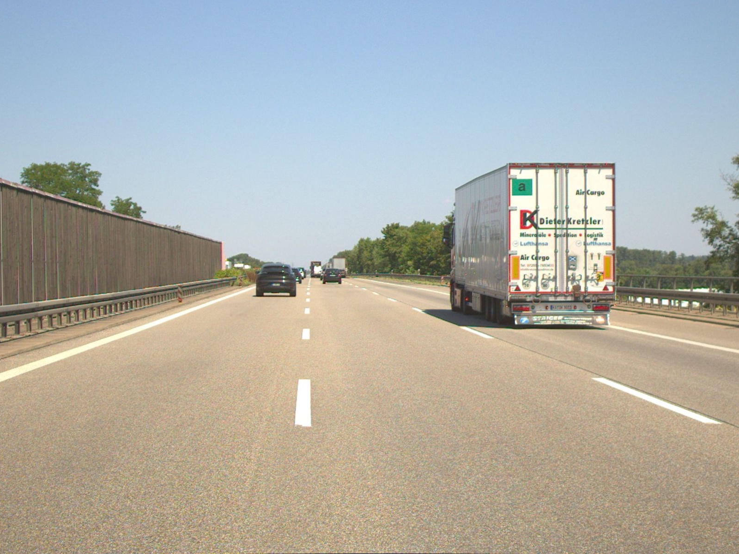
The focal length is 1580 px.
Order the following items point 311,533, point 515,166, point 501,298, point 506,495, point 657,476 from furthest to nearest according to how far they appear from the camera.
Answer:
1. point 501,298
2. point 515,166
3. point 657,476
4. point 506,495
5. point 311,533

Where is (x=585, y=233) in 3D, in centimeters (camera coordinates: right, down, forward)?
(503, -99, 3679)

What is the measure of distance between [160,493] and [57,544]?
1.95 meters

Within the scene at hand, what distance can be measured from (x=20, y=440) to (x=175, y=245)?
60407mm

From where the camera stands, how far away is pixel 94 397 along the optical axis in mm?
17622

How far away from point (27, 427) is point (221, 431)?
1.90 m

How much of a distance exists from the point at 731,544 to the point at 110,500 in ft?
12.9

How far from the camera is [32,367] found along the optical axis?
2246cm

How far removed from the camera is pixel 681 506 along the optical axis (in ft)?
32.3

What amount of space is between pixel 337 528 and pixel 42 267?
101 feet

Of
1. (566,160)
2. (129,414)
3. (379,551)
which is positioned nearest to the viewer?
(379,551)

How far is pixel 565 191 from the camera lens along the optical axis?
1448 inches

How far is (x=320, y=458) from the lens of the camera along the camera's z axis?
12.3m

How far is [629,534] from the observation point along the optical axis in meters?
8.80

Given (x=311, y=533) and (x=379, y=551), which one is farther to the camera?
(x=311, y=533)

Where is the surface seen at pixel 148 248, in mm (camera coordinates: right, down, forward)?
(-8641, -1117, 62018)

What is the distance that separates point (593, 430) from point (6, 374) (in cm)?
938

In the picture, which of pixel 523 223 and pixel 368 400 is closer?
pixel 368 400

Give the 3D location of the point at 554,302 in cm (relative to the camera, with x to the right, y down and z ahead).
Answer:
(432, 58, 3697)

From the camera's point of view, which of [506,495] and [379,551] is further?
[506,495]

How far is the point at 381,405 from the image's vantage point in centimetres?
1669

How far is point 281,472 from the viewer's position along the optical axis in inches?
447

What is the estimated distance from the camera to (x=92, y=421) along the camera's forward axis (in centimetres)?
1496
